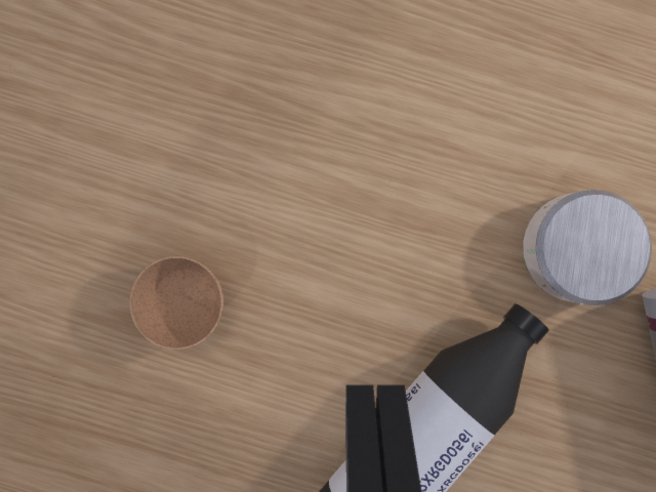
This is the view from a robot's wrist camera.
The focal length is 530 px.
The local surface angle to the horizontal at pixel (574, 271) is 0 degrees.
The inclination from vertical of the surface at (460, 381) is 57 degrees.
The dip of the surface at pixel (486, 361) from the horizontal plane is 37 degrees.
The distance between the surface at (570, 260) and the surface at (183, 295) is 29 cm.
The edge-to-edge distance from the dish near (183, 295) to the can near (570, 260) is 23 cm.
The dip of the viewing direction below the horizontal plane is 89 degrees.
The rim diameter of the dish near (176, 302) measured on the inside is 7 cm.
